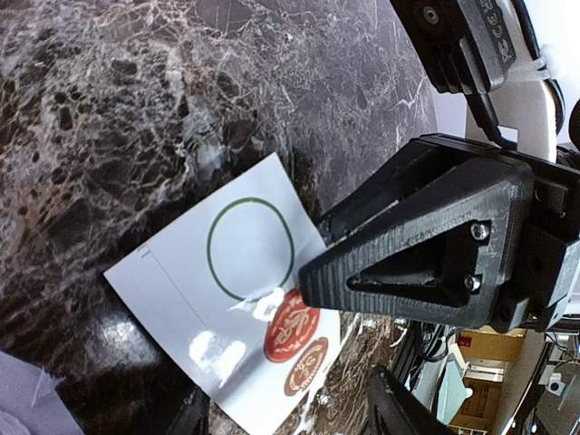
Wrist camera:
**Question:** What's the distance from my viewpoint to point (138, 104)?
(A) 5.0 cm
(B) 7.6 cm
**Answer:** (B) 7.6 cm

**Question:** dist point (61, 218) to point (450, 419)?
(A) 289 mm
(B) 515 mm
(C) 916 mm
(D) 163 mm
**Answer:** (C) 916 mm

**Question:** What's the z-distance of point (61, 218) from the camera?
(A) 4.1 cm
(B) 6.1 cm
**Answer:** (B) 6.1 cm

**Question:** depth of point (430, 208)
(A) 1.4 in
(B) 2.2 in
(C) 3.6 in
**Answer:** (C) 3.6 in

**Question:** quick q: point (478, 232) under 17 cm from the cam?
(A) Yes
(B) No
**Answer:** (A) Yes

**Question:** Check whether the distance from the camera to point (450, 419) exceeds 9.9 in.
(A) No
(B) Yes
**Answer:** (B) Yes

